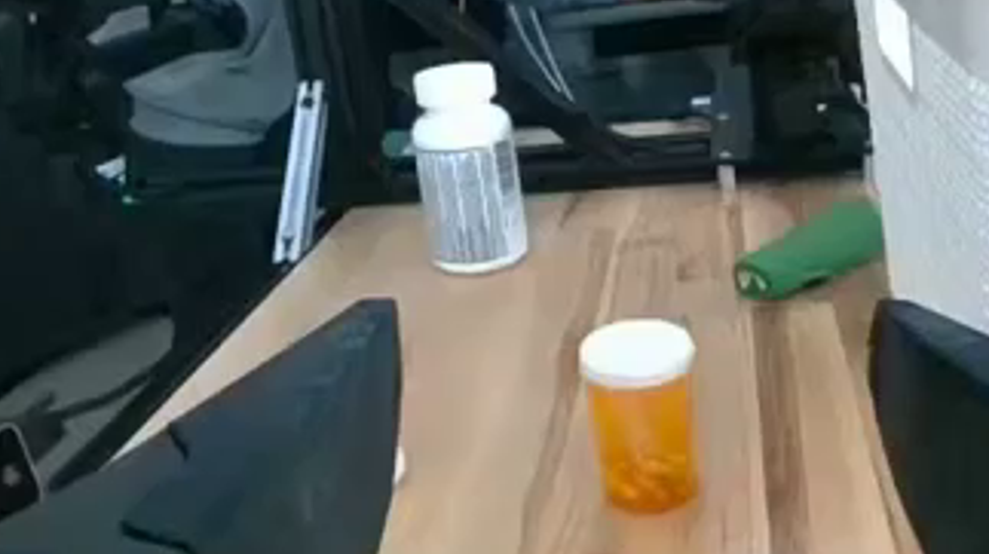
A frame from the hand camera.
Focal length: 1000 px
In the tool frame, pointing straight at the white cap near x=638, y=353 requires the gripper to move down.
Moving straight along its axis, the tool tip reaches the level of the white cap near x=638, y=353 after 238 mm.
